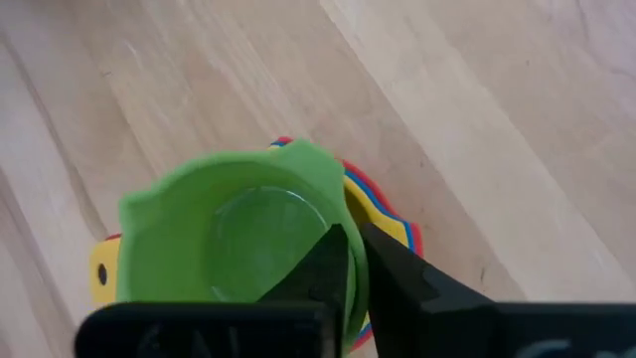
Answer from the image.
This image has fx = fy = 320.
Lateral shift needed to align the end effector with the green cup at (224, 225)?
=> 1.8 in to the left
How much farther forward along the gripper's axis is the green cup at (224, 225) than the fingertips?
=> 0.6 in
